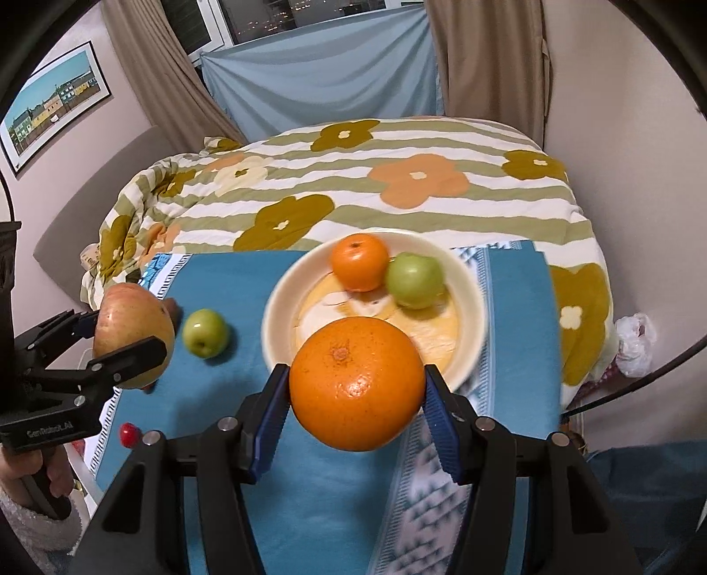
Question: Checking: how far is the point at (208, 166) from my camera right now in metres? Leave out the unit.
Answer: 1.069

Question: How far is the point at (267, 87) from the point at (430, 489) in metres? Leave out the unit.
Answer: 1.739

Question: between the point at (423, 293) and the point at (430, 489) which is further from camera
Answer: point at (423, 293)

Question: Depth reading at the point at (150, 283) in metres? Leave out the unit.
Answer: 0.399

